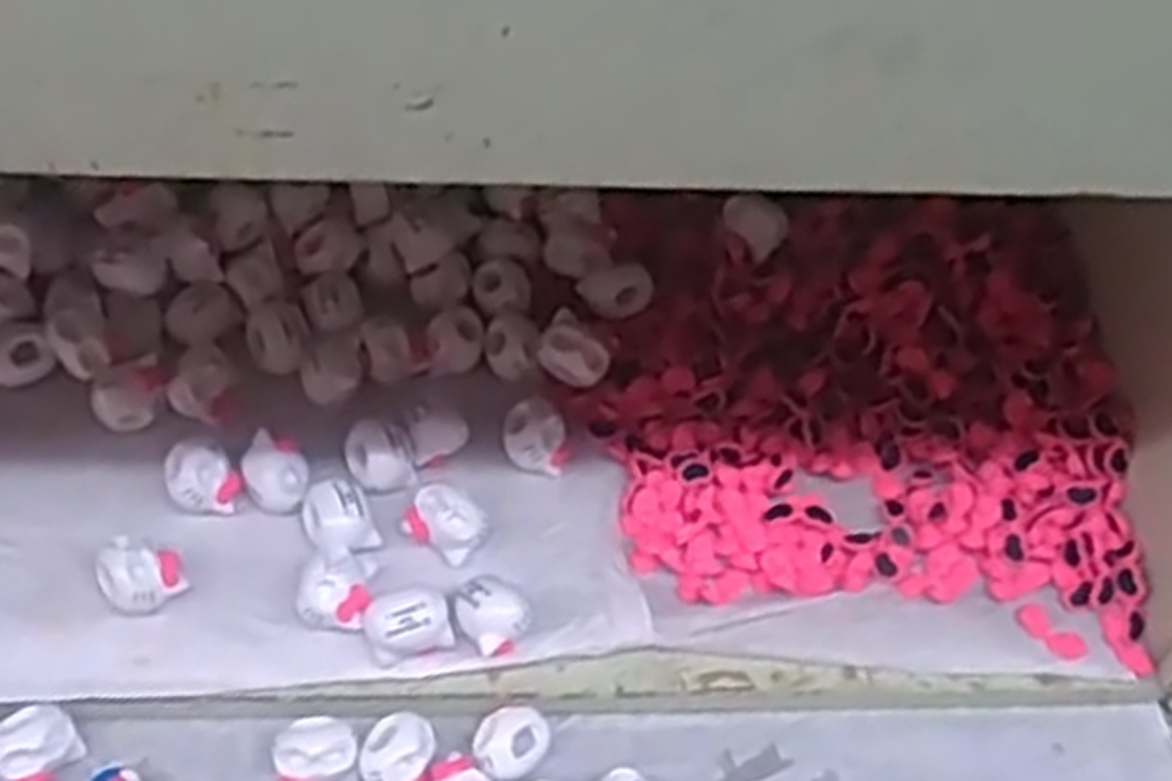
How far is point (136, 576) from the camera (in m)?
0.423
